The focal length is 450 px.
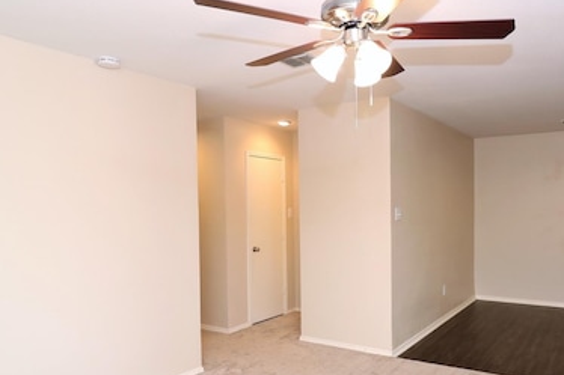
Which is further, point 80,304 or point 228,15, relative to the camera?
point 80,304

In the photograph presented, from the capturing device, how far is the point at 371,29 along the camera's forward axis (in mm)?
1755

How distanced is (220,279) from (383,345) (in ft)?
6.69

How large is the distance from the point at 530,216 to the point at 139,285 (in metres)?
5.14

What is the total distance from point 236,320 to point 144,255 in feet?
6.30

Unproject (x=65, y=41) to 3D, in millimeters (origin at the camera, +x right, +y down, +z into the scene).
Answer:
(-1263, -856, 3030)

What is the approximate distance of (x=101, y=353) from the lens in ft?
10.8

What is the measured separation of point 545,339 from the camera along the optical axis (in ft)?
13.9

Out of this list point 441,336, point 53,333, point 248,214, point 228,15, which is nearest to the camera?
point 228,15

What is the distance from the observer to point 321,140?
4592 mm

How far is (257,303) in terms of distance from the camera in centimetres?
546

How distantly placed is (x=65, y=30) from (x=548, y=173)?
5.71m

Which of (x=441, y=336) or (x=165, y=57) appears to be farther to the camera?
(x=441, y=336)

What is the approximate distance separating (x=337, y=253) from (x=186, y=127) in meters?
1.82

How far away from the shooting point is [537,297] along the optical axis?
5.80 metres

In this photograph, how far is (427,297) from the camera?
15.6 ft

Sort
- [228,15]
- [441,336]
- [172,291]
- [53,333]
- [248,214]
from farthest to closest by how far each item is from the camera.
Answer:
[248,214] → [441,336] → [172,291] → [53,333] → [228,15]

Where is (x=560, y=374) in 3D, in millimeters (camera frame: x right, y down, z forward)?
(2307, 1549, 3322)

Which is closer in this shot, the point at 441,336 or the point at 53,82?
the point at 53,82

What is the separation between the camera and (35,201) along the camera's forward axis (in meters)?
3.06

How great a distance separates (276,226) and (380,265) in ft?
6.52

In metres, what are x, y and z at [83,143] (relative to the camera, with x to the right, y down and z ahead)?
(-1.30, -0.27, 3.31)

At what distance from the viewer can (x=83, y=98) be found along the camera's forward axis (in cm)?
333
